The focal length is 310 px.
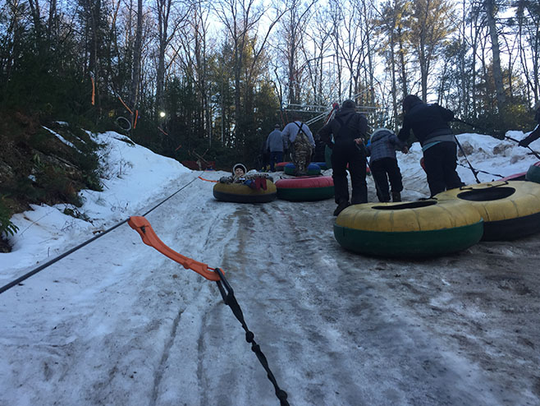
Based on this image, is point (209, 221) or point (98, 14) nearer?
point (209, 221)

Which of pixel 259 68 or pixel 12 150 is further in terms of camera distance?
pixel 259 68

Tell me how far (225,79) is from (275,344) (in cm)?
2365

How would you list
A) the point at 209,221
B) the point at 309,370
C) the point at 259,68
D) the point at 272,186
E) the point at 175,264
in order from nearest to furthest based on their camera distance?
the point at 309,370 < the point at 175,264 < the point at 209,221 < the point at 272,186 < the point at 259,68

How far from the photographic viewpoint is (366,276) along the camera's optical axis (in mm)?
2429

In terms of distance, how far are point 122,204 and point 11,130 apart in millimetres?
1624

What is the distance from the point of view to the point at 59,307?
69.1 inches

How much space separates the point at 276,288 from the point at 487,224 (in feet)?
7.24

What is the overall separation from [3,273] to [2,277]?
0.08 m

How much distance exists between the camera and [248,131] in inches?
663

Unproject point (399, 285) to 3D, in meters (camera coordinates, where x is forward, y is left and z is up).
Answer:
(2.21, -0.93, -0.59)

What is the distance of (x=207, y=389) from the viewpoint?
1.25 metres

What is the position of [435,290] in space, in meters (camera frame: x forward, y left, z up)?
(2.09, -1.12, -0.59)

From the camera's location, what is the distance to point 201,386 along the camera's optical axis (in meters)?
1.26

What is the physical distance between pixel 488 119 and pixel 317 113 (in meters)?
7.63

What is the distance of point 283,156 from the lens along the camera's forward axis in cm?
1190

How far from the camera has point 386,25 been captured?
19.7 meters

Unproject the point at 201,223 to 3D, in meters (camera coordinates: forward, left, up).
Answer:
(4.26, 0.95, -0.29)

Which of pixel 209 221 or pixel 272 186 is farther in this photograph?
pixel 272 186

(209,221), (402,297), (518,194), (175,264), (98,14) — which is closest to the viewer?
(402,297)

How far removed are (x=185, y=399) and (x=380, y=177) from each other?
15.4 ft

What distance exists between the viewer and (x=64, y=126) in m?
5.42

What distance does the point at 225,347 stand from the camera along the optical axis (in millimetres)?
1537
